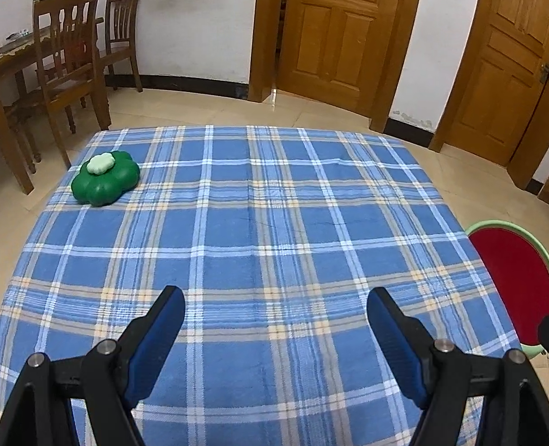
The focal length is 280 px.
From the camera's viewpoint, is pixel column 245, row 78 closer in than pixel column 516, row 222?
no
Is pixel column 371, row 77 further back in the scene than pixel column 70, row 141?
yes
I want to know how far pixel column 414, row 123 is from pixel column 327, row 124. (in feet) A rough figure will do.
2ft
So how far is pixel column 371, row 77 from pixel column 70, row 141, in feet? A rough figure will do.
7ft
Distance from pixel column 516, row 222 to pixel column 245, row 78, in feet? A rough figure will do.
7ft
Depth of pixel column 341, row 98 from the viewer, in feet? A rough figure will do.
6ft
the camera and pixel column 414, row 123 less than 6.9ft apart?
yes
